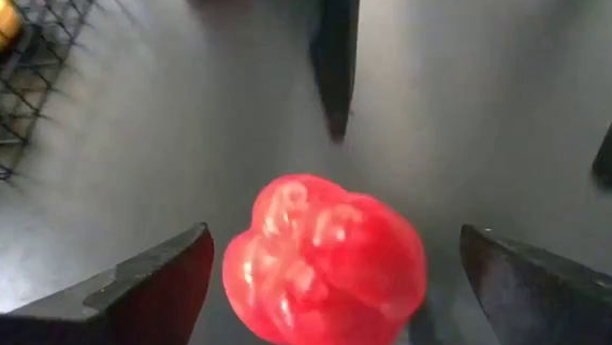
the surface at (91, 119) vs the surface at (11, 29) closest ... the surface at (91, 119)
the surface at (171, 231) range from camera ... 0.21m
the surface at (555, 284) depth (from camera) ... 0.07m
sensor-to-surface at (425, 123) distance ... 0.22m
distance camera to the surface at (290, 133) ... 0.23m
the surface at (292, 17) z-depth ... 0.28m
